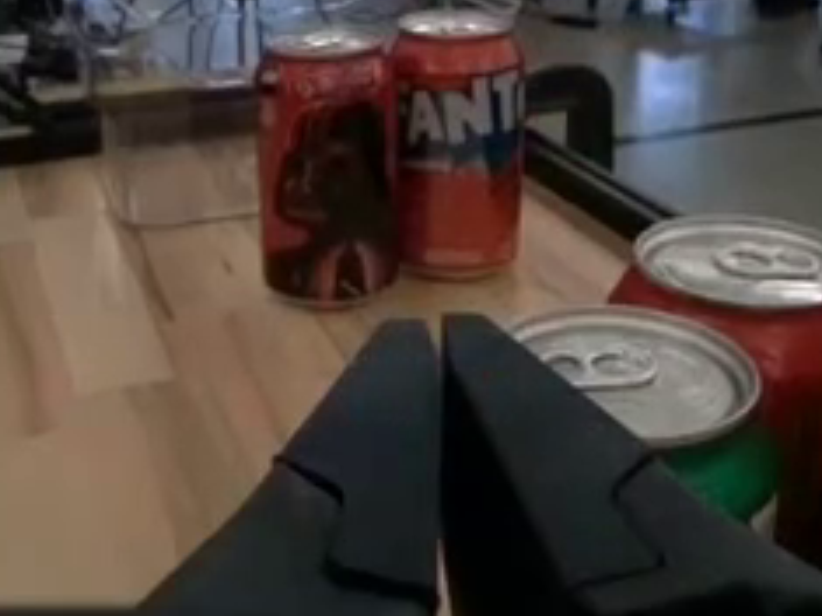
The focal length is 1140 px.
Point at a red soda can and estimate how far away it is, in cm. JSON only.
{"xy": [323, 78], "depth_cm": 49.7}
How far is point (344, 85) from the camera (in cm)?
49.9
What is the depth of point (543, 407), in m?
0.083
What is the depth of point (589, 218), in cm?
62.7
